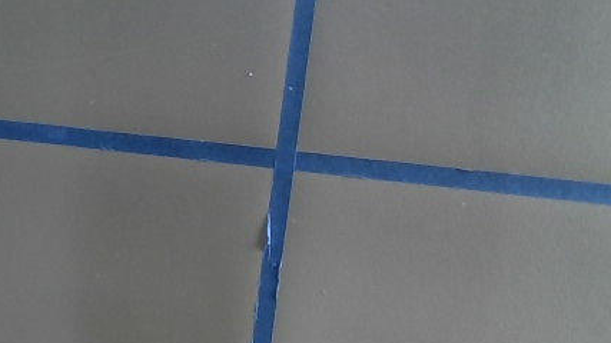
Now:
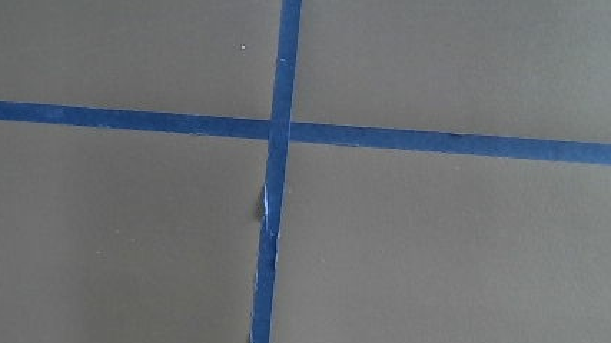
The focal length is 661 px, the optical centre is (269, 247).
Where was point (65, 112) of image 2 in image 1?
[68, 133]
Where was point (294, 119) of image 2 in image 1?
[300, 148]
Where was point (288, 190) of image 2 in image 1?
[292, 220]
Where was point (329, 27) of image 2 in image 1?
[339, 57]
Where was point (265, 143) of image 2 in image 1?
[270, 172]
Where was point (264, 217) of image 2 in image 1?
[266, 247]
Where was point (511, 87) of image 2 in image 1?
[521, 124]
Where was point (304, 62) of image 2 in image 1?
[312, 91]
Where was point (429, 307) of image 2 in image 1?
out of view
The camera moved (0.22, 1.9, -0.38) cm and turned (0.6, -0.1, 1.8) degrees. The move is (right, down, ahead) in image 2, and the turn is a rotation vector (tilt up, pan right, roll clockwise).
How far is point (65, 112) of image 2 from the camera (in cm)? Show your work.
Same point in image 1: (68, 133)
Lens distortion: small
Corrected for the turn = (68, 133) rotated by (-0.6, 0.1, -1.8) degrees = (66, 147)
Disparity in y = 147 - 112 = 35 px
Pixels from centre = 147 - 247 = -100 px
Depth = (focal length * move down - pixels from centre * move ahead) / disparity = (661 * 1.9 - (-100) * (-0.38)) / 35 = (1255.9 - 38) / 35 = 1217.9 / 35 = 34.8 cm
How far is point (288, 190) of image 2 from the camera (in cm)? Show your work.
Same point in image 1: (292, 220)
Lens distortion: small
Corrected for the turn = (292, 220) rotated by (-0.6, 0.1, -1.8) degrees = (292, 226)
Disparity in y = 226 - 190 = 36 px
Pixels from centre = 226 - 247 = -21 px
Depth = (focal length * move down - pixels from centre * move ahead) / disparity = (661 * 1.9 - (-21) * (-0.38)) / 36 = (1255.9 - 7.98) / 36 = 1247.92 / 36 = 34.7 cm
